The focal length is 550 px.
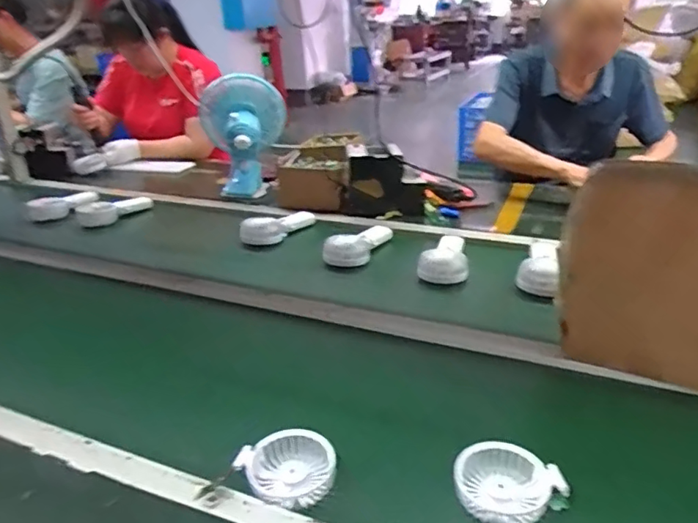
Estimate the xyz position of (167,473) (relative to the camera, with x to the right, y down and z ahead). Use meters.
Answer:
(-0.192, 0.224, 0.584)

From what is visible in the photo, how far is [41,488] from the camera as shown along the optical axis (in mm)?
576

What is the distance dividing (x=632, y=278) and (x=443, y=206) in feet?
2.320

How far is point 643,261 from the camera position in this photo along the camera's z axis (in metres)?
0.617

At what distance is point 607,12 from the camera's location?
1.288 metres

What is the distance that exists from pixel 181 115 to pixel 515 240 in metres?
1.339

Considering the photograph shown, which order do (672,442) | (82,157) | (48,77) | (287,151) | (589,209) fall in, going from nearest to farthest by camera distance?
(589,209)
(672,442)
(287,151)
(82,157)
(48,77)

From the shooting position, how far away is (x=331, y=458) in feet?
1.959

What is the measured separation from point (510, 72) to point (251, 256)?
832 mm

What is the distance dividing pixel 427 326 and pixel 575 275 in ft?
0.750

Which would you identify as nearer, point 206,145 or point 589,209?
point 589,209

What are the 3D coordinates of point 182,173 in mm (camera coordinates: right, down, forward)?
(-557, -294, 1857)

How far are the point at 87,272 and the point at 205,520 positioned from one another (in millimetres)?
694

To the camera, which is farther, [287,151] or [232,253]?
[287,151]

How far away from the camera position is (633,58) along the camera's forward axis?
4.593 ft

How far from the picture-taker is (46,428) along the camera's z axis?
2.182ft

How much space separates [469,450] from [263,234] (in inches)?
29.11

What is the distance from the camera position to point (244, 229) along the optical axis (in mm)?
1178

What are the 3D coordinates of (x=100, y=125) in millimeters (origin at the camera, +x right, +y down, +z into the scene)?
(-895, -491, 1998)

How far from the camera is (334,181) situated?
134.0cm

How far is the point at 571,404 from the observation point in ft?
2.468

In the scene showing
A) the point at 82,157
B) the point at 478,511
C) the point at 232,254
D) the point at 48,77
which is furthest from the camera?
the point at 48,77

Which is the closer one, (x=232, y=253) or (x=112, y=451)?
(x=112, y=451)
